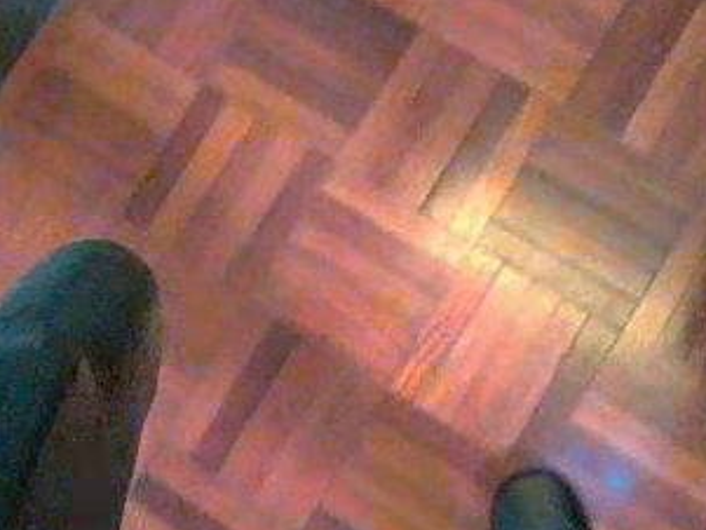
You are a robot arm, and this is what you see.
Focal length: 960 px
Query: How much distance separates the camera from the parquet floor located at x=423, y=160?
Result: 0.688 m.
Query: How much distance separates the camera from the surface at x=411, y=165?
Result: 0.688 m.
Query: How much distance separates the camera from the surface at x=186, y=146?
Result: 0.703 m.
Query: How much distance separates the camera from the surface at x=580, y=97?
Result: 0.681 m.
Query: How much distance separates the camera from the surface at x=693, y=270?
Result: 0.659 m.
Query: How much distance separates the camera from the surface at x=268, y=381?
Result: 0.678 m.
